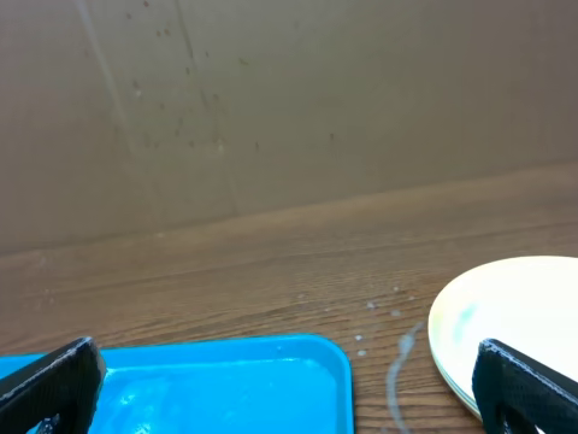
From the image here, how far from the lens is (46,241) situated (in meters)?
0.723

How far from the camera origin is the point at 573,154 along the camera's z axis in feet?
1.849

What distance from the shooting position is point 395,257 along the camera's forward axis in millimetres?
446

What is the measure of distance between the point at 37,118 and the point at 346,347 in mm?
602

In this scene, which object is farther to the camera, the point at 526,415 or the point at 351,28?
the point at 351,28

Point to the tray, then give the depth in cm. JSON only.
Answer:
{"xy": [230, 367], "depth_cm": 34.6}

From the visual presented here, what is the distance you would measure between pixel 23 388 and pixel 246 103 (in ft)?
1.804

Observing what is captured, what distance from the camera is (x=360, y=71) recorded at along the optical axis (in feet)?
1.790

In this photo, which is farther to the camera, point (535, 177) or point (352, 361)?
point (535, 177)

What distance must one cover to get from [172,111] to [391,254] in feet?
1.276

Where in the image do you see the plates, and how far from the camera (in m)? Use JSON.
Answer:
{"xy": [554, 306], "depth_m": 0.319}

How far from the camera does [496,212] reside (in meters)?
0.483

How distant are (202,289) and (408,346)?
0.833ft

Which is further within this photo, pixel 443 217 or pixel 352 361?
pixel 443 217

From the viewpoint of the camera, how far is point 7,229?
72.2 centimetres

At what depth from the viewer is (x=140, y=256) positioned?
0.598 m

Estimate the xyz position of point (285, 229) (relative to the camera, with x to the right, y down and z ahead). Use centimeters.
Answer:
(-0.4, 1.8, 57.0)

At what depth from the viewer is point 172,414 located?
31.4cm

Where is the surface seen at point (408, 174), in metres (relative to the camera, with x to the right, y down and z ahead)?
(0.184, -0.066, 0.600)
